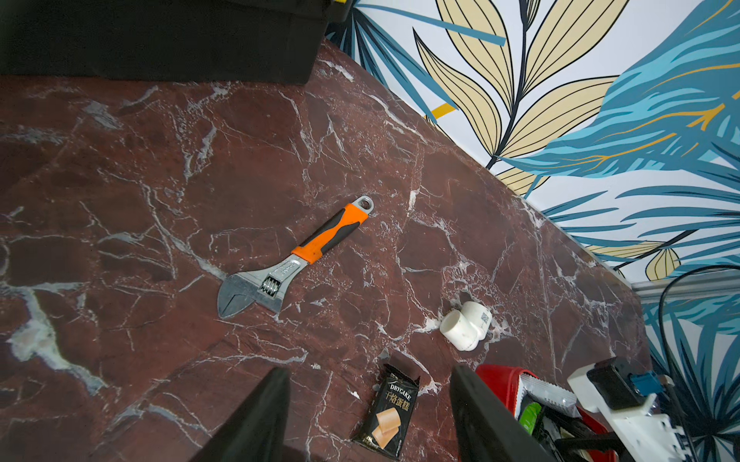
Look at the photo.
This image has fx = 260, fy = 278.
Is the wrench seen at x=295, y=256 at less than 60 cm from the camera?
Yes.
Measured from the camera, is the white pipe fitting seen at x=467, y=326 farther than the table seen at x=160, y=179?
Yes.
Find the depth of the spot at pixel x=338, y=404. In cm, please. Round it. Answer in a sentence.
The depth of the spot at pixel x=338, y=404 is 25 cm.
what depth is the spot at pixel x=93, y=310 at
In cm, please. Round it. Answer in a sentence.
Measured from the camera, the spot at pixel x=93, y=310 is 20 cm away.
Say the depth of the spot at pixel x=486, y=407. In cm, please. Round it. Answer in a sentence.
The camera sees the spot at pixel x=486, y=407 at a depth of 7 cm.
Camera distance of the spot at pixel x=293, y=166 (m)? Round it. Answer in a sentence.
Looking through the camera, the spot at pixel x=293, y=166 is about 0.31 m away.
